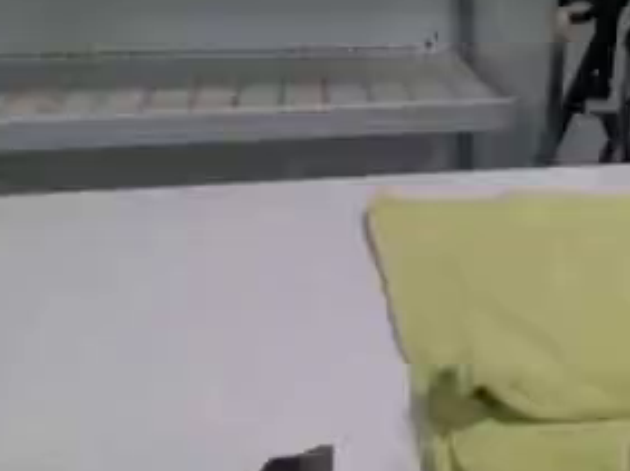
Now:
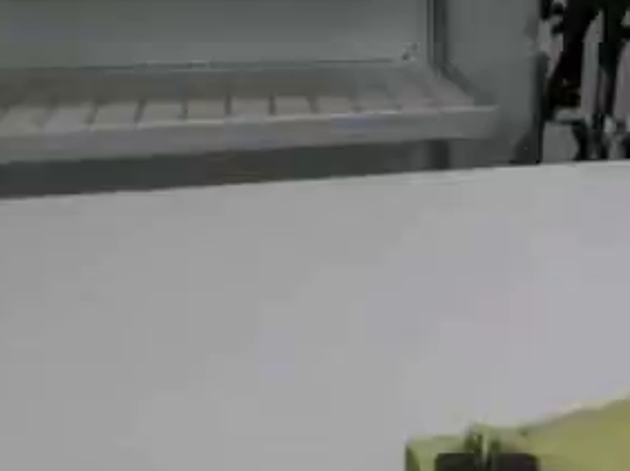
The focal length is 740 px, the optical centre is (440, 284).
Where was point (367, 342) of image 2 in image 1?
[293, 374]
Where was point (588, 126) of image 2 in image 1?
[618, 118]
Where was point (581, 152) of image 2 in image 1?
[608, 147]
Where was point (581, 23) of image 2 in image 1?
[615, 9]
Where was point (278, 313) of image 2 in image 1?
[205, 336]
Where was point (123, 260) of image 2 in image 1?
[61, 268]
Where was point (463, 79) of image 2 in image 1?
[484, 69]
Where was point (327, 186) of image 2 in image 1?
[299, 188]
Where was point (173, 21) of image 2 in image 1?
[192, 6]
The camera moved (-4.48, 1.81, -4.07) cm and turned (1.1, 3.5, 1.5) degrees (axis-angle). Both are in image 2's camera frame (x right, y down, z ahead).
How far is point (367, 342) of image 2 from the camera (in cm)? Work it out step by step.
Same point in image 1: (293, 374)
Lens distortion: small
Corrected for the turn = (293, 374) rotated by (-1.1, -3.5, -1.5) degrees = (248, 394)
Disparity in x = 248 - 367 = -119 px
Pixels from centre = 248 - 440 = -192 px
Depth = (focal length * move right - pixels from centre * move ahead) / disparity = (740 * (-4.48) - (-192) * (-4.07)) / (-119) = (-3315.2 - 781.44) / (-119) = -4096.64 / (-119) = 34.4 cm
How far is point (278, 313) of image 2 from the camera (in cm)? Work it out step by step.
Same point in image 1: (205, 336)
Lens distortion: small
Corrected for the turn = (205, 336) rotated by (-1.1, -3.5, -1.5) degrees = (155, 358)
Disparity in x = 155 - 278 = -123 px
Pixels from centre = 155 - 440 = -285 px
Depth = (focal length * move right - pixels from centre * move ahead) / disparity = (740 * (-4.48) - (-285) * (-4.07)) / (-123) = (-3315.2 - 1159.95) / (-123) = -4475.15 / (-123) = 36.4 cm
